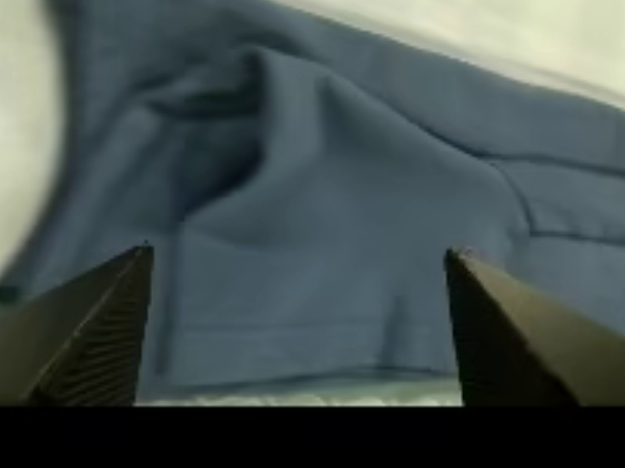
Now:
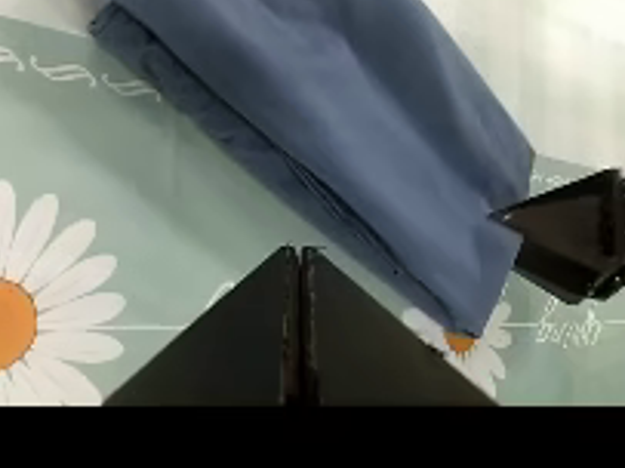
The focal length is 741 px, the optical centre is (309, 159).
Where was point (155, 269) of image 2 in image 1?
out of view
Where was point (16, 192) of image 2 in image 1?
out of view
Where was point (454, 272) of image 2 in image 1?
out of view
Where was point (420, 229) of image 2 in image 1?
out of view
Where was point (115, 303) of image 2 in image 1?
out of view
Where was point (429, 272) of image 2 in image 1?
out of view
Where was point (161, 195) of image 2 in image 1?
out of view
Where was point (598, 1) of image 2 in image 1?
out of view
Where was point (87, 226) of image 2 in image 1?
out of view
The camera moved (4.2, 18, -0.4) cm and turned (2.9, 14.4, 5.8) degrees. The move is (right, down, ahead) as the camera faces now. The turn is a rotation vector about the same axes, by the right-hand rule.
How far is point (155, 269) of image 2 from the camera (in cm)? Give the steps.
Same point in image 1: out of view, so can't triangulate
Estimated depth: about 35.9 cm
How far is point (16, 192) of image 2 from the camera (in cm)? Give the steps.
Same point in image 1: out of view, so can't triangulate
Estimated depth: about 31.9 cm
